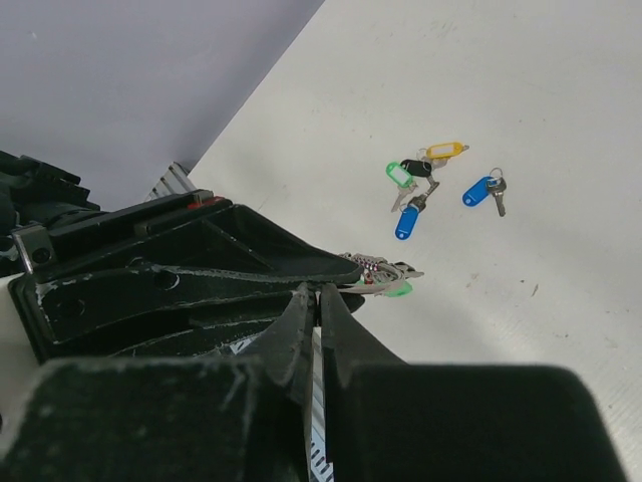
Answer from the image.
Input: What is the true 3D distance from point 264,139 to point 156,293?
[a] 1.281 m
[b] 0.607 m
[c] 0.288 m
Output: b
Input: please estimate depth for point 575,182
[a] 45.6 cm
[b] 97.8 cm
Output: a
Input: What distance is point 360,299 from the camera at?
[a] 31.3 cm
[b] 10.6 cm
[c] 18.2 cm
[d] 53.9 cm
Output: c
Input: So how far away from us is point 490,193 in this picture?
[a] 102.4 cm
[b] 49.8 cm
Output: b
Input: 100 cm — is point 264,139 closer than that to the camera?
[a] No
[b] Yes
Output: b
